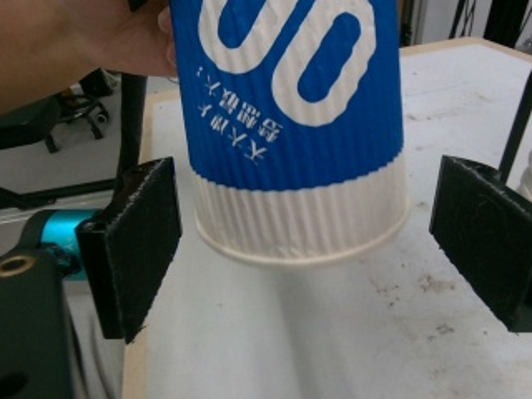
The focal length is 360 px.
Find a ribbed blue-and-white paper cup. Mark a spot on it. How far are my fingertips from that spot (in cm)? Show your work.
Where the fingertips would meet: at (306, 219), depth ≈ 11.2 cm
Ribbed blue-and-white paper cup: at (288, 67), depth ≈ 9.1 cm
Ahead = object depth − fingertip depth = 9.1 − 11.2 = -2.1 cm
Right of the fingertips ≈ -0.6 cm
Down from the fingertips ≈ -4.0 cm
Total distance = √(ahead² + right² + down²) = √((-2.1)² + (-0.6)² + (-4.0)²) = 4.6 cm
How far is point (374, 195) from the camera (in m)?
0.104
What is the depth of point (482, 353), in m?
0.185
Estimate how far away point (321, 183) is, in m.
0.099
